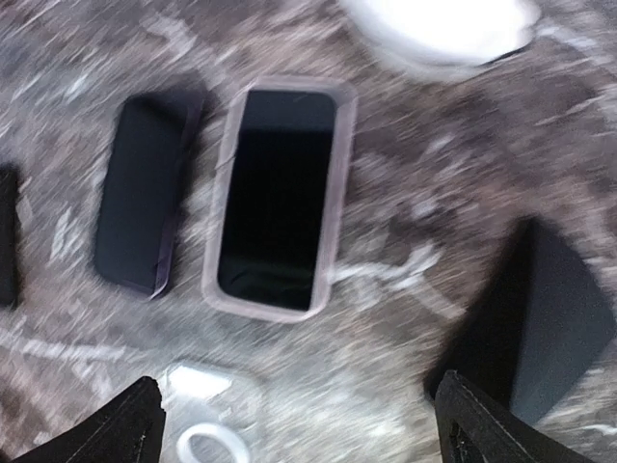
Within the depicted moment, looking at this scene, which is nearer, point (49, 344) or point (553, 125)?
point (553, 125)

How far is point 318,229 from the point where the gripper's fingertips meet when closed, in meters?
0.119

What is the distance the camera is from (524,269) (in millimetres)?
188

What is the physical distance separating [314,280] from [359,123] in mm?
107

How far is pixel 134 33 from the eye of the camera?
24.3 cm

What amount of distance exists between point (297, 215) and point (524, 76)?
0.209 m

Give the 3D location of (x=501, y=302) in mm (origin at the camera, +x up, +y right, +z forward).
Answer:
(-47, 135, 189)

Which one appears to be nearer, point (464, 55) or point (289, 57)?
point (464, 55)

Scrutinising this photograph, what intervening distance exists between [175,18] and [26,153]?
0.203m

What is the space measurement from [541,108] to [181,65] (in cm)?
28.6

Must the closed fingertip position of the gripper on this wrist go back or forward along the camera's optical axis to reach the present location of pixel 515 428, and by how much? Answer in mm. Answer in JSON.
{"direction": "back", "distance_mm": 35}

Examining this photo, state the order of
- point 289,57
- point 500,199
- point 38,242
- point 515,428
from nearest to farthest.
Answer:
point 515,428 → point 500,199 → point 289,57 → point 38,242

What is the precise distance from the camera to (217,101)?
0.740 ft

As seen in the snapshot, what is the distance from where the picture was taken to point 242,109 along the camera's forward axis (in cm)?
21.5

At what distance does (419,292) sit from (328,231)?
71 mm

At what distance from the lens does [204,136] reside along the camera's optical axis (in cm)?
22.5

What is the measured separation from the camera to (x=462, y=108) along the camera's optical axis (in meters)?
0.203

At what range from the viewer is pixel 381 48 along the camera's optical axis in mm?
183

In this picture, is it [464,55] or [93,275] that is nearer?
[464,55]

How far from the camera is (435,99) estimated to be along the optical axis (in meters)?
0.206

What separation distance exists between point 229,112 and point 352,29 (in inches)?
4.43

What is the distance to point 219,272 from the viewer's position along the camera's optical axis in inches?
8.20

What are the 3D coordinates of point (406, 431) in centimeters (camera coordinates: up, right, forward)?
(-13.9, 7.4, 19.4)

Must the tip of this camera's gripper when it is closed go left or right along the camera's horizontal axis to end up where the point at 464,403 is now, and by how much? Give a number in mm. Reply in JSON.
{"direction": "right", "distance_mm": 47}

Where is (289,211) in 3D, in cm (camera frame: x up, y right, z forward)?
(1.3, -0.6, 20.4)

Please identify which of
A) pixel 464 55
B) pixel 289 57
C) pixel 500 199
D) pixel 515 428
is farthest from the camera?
pixel 289 57

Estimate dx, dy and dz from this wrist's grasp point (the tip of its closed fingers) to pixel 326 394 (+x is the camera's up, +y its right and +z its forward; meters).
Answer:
(-0.057, 0.018, 0.110)
